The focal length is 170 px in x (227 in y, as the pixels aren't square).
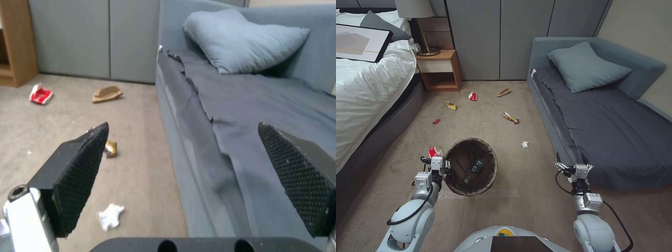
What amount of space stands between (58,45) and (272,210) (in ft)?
5.338

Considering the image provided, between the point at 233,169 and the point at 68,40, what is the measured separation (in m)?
1.523

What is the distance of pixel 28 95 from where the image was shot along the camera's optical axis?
109.3 cm

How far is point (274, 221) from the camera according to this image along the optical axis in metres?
0.203

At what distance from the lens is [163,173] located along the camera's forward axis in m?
0.713

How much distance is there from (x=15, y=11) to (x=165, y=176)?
4.165ft

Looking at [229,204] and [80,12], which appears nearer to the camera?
[229,204]

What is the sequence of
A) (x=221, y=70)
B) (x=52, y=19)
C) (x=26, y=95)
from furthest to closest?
1. (x=52, y=19)
2. (x=26, y=95)
3. (x=221, y=70)

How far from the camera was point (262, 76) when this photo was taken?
797 millimetres

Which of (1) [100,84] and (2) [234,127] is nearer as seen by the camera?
(2) [234,127]

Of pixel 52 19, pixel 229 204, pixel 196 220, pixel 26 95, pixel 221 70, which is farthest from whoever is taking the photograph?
pixel 52 19

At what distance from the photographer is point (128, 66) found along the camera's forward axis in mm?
1499

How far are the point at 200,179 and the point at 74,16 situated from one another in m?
1.414

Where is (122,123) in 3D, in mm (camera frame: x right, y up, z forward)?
(-260, 10, 980)

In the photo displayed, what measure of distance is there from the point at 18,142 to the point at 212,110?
833mm

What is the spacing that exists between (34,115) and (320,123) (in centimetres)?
122.3

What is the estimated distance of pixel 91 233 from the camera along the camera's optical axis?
1.584ft

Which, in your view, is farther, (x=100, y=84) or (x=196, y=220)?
(x=100, y=84)

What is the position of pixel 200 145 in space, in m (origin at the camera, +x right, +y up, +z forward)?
(0.070, -0.032, 0.367)

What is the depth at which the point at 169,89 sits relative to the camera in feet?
2.360

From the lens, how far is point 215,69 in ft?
2.494

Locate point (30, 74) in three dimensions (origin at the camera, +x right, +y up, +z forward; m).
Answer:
(-1.041, 0.293, 1.287)

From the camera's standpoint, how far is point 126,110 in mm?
1120
